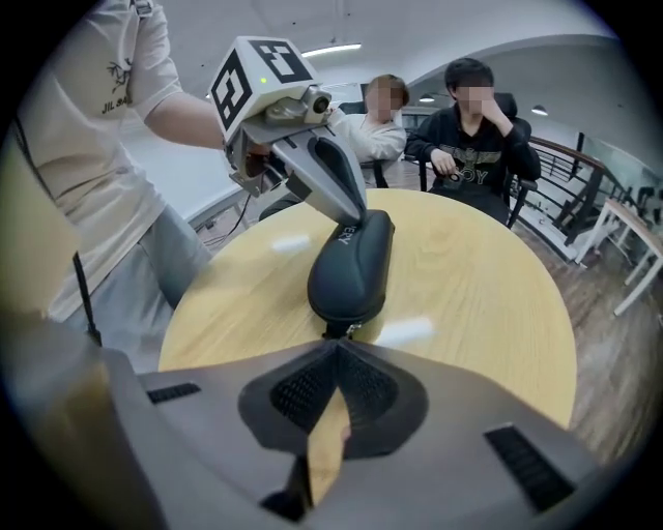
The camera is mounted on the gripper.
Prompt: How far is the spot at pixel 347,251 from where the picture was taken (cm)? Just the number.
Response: 14

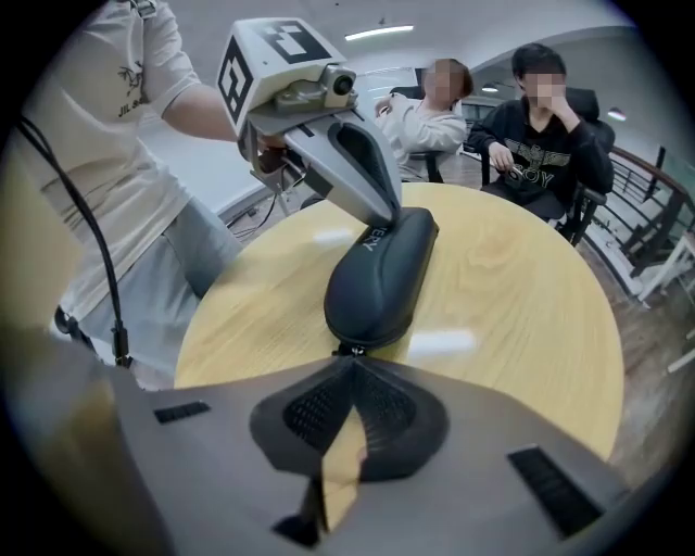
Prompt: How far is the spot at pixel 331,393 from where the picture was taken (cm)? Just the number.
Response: 8

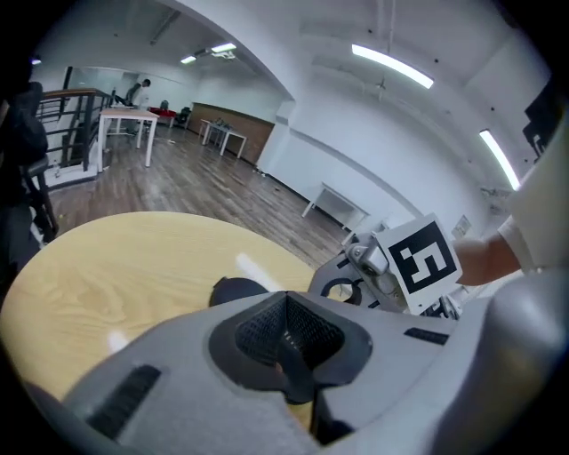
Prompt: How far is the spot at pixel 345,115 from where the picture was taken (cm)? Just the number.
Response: 234

